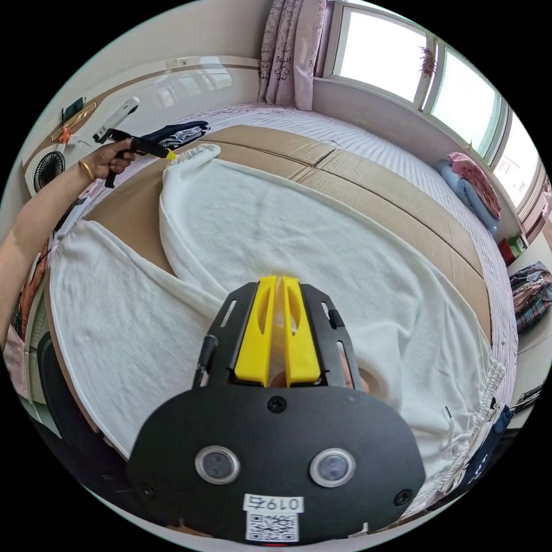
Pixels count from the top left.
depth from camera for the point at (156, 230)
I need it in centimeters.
30.4
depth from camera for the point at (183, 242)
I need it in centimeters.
27.3
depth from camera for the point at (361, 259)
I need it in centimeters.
29.2
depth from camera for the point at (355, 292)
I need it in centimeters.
24.9
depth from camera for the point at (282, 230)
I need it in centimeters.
31.1
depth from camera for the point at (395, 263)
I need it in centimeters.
29.5
